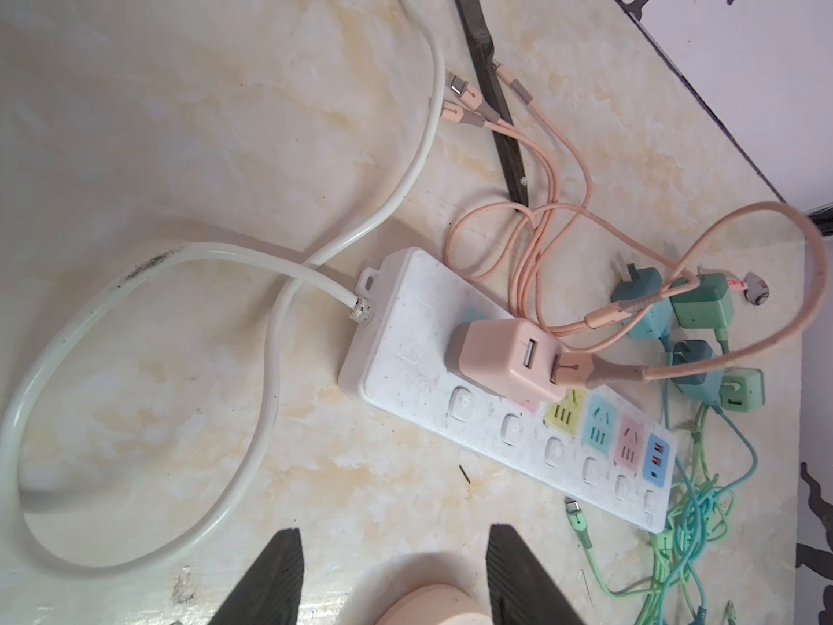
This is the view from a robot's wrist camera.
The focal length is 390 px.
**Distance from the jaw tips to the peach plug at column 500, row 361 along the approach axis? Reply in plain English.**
Something like 3.3 inches.

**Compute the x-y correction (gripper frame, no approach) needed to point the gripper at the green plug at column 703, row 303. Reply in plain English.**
The alignment correction needed for the green plug at column 703, row 303 in the end effector's frame is 11.8 inches to the right and 2.2 inches down.

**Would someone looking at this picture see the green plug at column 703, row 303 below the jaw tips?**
No.

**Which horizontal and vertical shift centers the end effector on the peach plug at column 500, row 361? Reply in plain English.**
Move 1.9 inches to the right and 0.0 inches up to align with the peach plug at column 500, row 361.

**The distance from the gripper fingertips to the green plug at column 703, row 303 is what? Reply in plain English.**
I'd put it at 16.3 inches.

